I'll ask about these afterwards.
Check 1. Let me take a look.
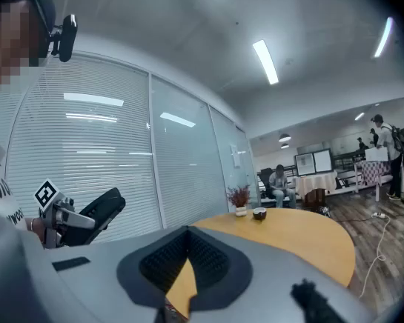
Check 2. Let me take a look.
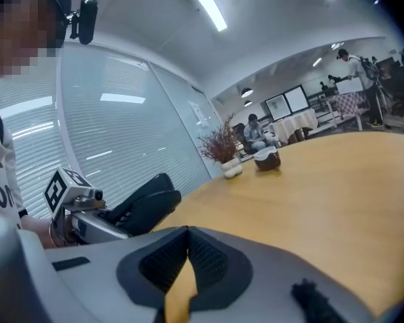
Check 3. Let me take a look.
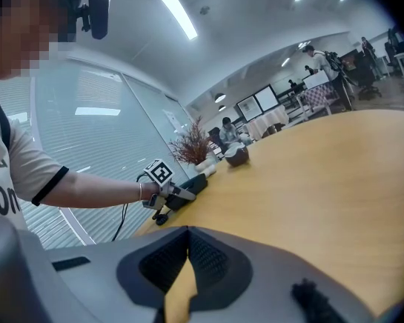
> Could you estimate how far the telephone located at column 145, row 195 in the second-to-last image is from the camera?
about 0.5 feet
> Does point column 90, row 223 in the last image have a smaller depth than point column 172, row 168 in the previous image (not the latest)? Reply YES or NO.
YES
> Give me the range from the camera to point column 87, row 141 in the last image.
about 1.5 feet
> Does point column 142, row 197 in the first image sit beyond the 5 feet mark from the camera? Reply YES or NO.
NO
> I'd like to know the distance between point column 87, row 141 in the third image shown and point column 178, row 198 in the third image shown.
about 2.2 feet
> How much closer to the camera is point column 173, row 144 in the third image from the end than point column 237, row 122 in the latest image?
6.9 feet
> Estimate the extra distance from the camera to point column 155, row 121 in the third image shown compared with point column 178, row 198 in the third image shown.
about 3.0 feet
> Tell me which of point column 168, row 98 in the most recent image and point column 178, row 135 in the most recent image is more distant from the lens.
point column 168, row 98 in the most recent image
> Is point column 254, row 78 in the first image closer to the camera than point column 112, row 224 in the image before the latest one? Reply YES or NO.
NO
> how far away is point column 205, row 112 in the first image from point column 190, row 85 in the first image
about 1.7 feet
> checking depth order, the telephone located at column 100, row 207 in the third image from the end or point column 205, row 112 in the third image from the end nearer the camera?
the telephone located at column 100, row 207 in the third image from the end
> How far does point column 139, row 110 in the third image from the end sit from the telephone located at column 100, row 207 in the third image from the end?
about 3.1 feet
